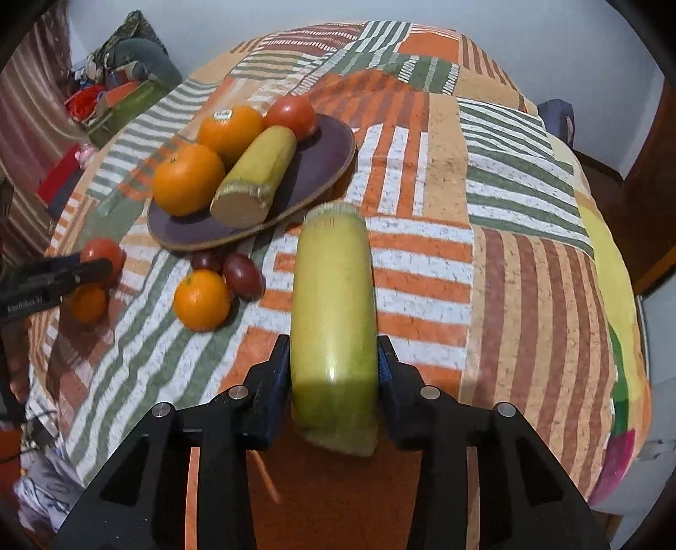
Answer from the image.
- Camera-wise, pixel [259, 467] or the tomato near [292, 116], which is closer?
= pixel [259, 467]
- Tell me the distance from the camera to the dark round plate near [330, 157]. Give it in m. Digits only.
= 0.185
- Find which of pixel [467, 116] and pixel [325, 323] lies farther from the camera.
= pixel [467, 116]
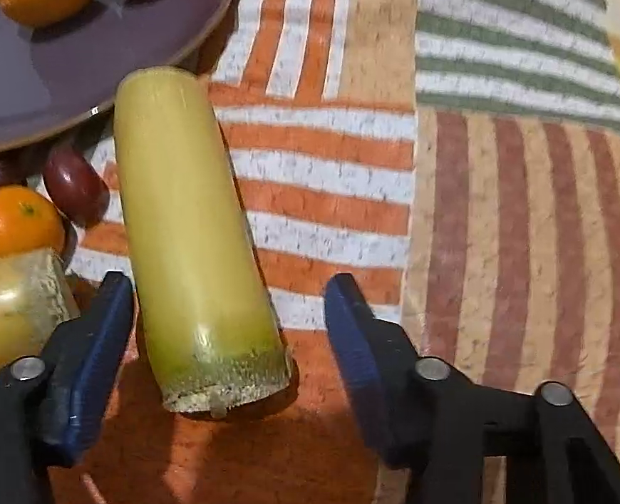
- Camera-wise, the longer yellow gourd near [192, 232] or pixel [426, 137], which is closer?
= longer yellow gourd near [192, 232]
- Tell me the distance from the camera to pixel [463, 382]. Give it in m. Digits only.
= 0.080
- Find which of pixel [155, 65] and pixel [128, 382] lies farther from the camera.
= pixel [155, 65]
